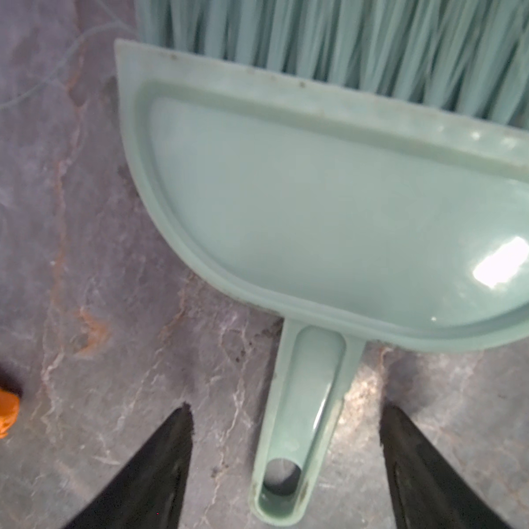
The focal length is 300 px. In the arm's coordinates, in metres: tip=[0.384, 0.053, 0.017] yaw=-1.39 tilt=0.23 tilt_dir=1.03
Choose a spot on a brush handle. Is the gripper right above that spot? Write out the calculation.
Brush handle: at (299, 412)
Spot straight below the gripper: (285, 416)
Gap right in the picture ≈ 0.004 m
Gap up in the picture ≈ 0.002 m
Picture right, in the arm's axes = (cos(yaw), sin(yaw)) = (cos(-1.39), sin(-1.39)) = (0.180, -0.984)
Picture up, in the arm's axes = (-sin(yaw), cos(yaw)) = (0.984, 0.180)
Move = gap right × picture right + gap up × picture up = 0.004 × (0.180, -0.984) + 0.002 × (0.984, 0.180) = (0.003, -0.004) m
Goal = tip + move = (0.384, 0.053) + (0.003, -0.004) = (0.387, 0.049) m
Length of the move = √(0.003² + (-0.004)²) = 0.005 m
Lined up (within 0.02 m)? 0.005 < 0.02, so yes
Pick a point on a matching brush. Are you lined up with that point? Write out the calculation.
Matching brush: at (363, 220)
Spot straight below the gripper: (285, 416)
Gap right in the picture ≈ 0.021 m
Gap up in the picture ≈ 0.062 m
Picture right, in the arm's axes = (cos(yaw), sin(yaw)) = (cos(-1.39), sin(-1.39)) = (0.180, -0.984)
Picture up, in the arm's axes = (-sin(yaw), cos(yaw)) = (0.984, 0.180)
Move = gap right × picture right + gap up × picture up = 0.021 × (0.180, -0.984) + 0.062 × (0.984, 0.180) = (0.065, -0.010) m
Goal = tip + move = (0.384, 0.053) + (0.065, -0.010) = (0.449, 0.043) m
Length of the move = √(0.065² + (-0.010)²) = 0.066 m
Lined up (within 0.02 m)? 0.066 ≥ 0.02, so no
